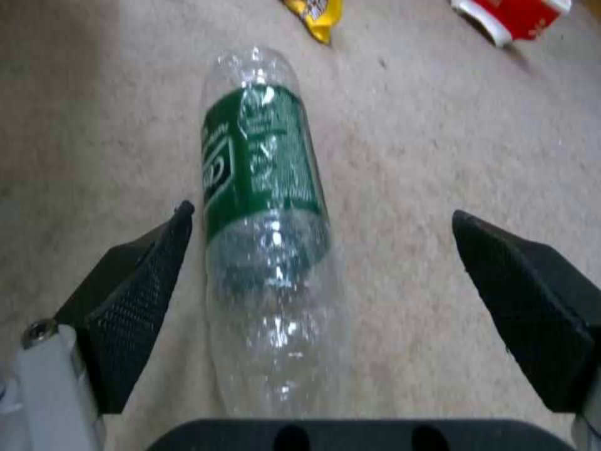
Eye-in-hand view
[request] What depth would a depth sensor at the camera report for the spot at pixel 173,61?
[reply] 21.8 cm
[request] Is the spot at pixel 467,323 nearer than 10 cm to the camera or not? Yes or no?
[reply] no
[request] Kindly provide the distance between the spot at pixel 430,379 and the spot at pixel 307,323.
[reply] 9.4 cm
